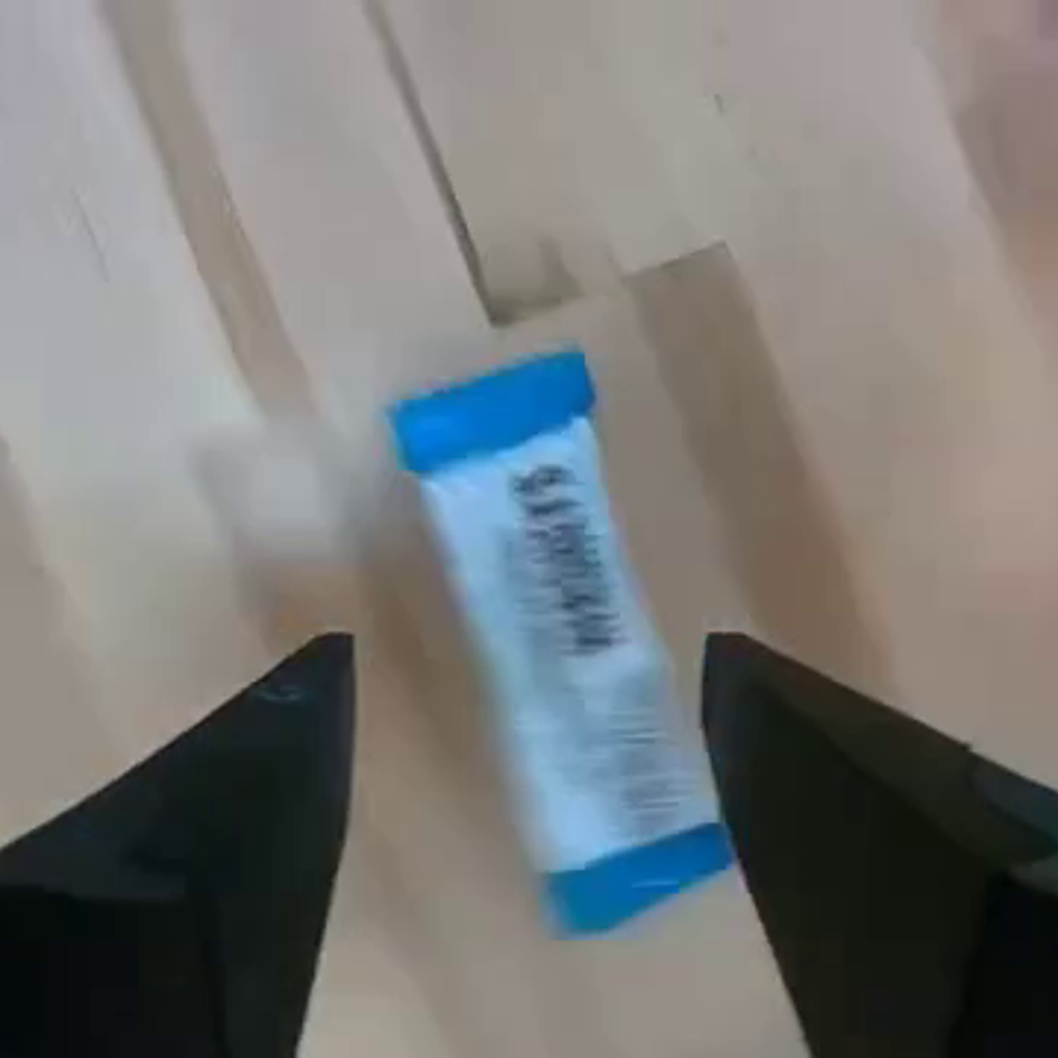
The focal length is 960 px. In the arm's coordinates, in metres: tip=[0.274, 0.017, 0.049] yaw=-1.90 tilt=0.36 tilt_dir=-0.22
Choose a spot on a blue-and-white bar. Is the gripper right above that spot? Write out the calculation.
Blue-and-white bar: pixel (551, 648)
Spot straight below the gripper: (539, 642)
Gap right in the image ≈ 0.002 m
Gap up in the image ≈ -0.002 m
Image right, in the arm's axes = (cos(yaw), sin(yaw)) = (cos(-1.90), sin(-1.90)) = (-0.323, -0.946)
Image up, in the arm's axes = (-sin(yaw), cos(yaw)) = (0.946, -0.323)
Move = gap right · image right + gap up · image up = 0.002 · (-0.323, -0.946) + (-0.002) · (0.946, -0.323) = (-0.003, -0.001) m
New position = tip + move = (0.274, 0.017) + (-0.003, -0.001) = (0.271, 0.016) m
Length of the move = √((-0.003)² + (-0.001)²) = 0.003 m
Lined up (within 0.02 m)? 0.003 < 0.02, so yes
